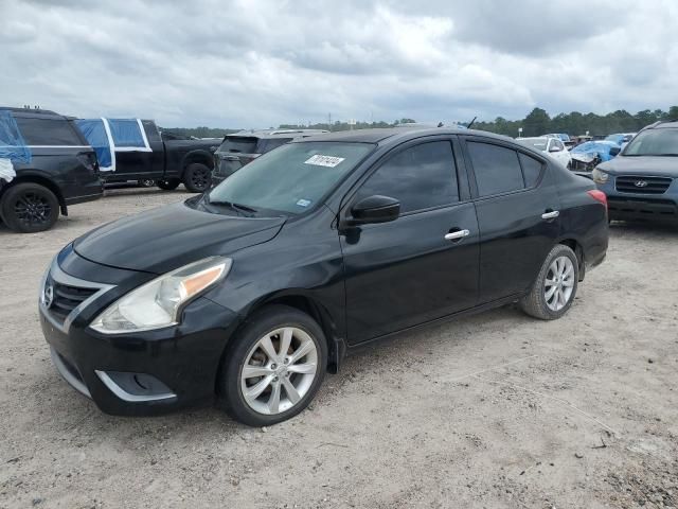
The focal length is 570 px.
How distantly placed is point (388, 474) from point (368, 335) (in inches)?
39.2

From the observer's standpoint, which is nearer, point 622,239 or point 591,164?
point 622,239

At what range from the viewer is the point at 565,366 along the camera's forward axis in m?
4.09

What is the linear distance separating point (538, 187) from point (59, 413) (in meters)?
3.88

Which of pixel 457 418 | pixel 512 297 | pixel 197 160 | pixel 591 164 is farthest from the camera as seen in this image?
pixel 591 164

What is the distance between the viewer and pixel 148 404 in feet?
9.51

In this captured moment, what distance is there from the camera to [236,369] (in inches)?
119

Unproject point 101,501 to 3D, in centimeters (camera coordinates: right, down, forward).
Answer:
(-110, 114, 265)

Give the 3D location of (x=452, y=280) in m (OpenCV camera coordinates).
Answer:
(0.80, 0.18, 4.03)

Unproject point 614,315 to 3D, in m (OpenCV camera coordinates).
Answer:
(2.49, 0.55, 5.16)

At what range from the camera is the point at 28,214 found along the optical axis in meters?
9.20

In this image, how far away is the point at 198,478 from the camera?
2.81 metres

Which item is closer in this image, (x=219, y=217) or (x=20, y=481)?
(x=20, y=481)

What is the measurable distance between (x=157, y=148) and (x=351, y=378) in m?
11.2

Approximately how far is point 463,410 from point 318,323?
1022 millimetres

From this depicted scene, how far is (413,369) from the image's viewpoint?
13.3 feet

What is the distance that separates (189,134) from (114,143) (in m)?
2.49

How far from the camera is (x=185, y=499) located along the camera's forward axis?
2658mm

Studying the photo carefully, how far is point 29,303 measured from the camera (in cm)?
547

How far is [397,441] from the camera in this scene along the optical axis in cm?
313

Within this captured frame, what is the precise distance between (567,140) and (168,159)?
32315mm

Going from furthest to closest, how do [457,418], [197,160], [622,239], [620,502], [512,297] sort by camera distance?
[197,160]
[622,239]
[512,297]
[457,418]
[620,502]

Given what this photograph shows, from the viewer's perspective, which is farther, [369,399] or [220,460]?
[369,399]
